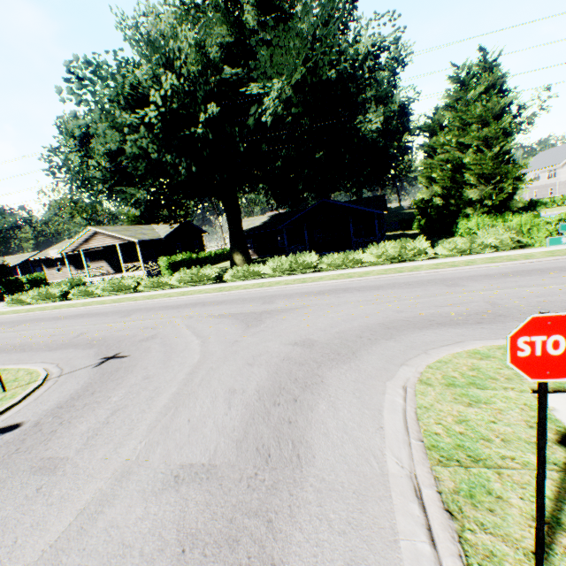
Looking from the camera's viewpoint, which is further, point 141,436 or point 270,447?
point 141,436

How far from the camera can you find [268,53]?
1472 centimetres

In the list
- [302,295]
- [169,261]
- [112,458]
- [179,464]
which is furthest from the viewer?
[169,261]

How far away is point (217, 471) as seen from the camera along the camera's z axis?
411cm

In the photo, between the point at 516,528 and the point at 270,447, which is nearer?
the point at 516,528

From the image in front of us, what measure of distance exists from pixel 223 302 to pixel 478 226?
22.1 metres

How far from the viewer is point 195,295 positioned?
58.1 ft

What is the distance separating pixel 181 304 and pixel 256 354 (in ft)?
31.7

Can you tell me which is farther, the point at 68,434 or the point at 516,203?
the point at 516,203

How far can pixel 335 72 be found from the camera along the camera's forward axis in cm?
1521

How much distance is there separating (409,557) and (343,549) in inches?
24.7

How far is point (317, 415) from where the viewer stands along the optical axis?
4.99 meters

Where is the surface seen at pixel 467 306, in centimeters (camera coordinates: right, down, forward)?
(594, 75, 911)

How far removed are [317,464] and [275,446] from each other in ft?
2.50

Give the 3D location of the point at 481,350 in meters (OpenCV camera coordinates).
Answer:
(4.29, 1.46, 6.12)

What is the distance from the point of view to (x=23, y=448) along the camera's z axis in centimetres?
532

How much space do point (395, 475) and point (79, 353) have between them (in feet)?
36.2

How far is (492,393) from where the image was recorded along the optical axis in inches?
186

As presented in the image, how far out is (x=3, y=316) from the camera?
21.4 meters

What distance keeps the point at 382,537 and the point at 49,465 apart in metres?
5.30

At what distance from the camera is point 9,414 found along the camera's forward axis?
6.66 meters

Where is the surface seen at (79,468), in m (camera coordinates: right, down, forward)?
(-3.31, 3.01, 4.59)

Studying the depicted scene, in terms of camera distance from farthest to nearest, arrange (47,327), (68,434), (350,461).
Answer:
(47,327) → (68,434) → (350,461)
